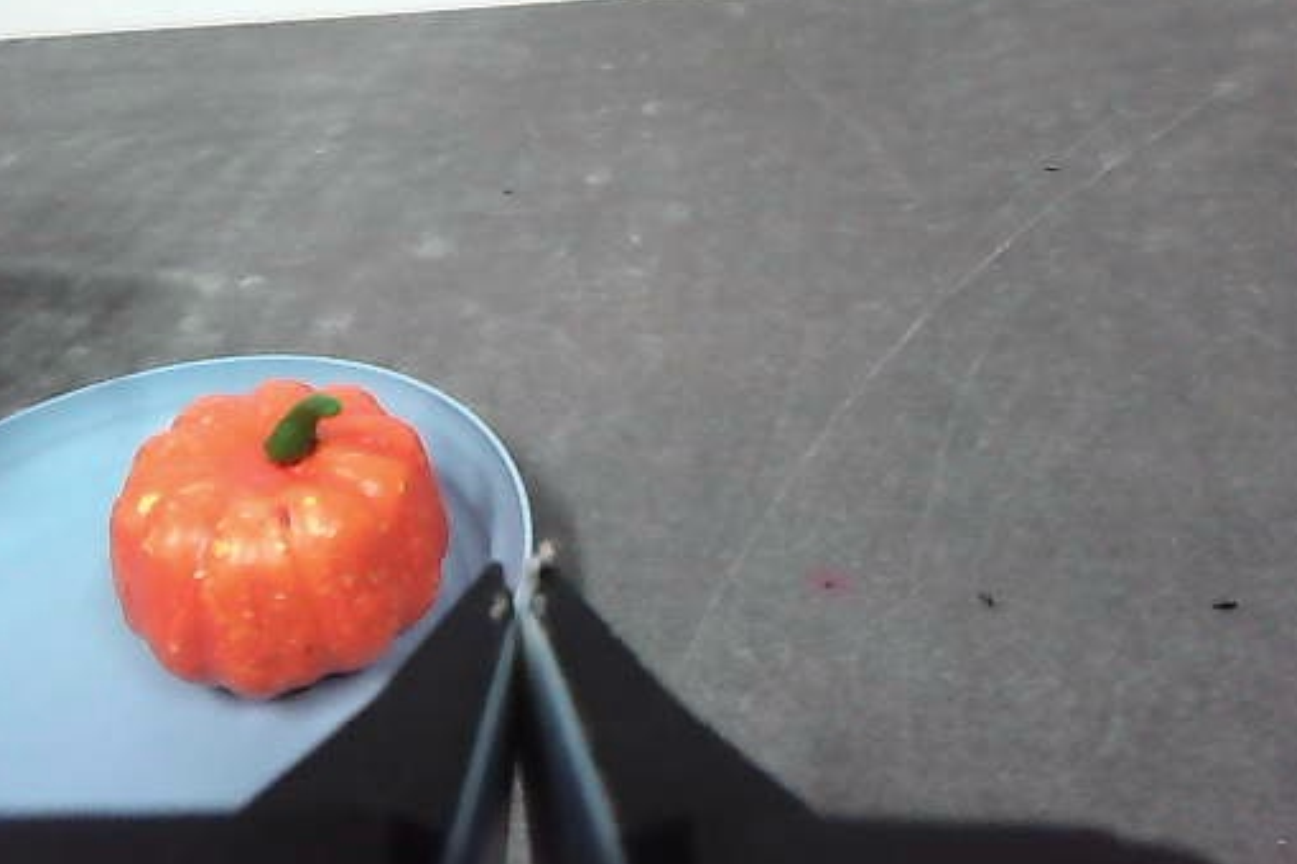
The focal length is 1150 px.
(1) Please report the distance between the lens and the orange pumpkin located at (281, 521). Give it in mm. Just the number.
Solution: 259
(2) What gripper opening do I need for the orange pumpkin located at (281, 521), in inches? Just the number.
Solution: 3.1
